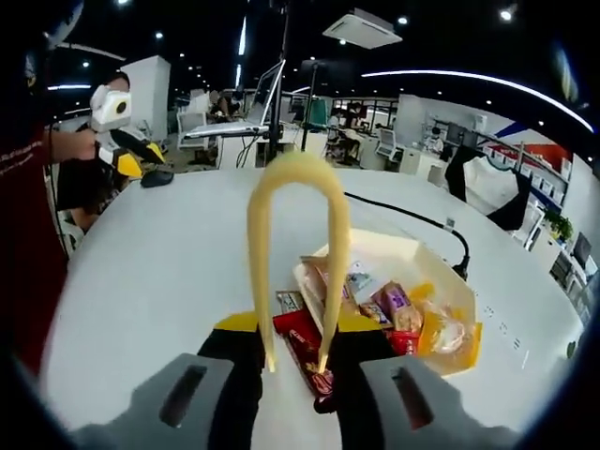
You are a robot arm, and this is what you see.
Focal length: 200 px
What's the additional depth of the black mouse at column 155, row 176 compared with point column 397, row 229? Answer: About 0.068 meters.
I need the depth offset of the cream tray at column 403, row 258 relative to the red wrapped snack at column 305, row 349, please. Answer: About 0.113 meters.
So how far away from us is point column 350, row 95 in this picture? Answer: About 4.638 meters.
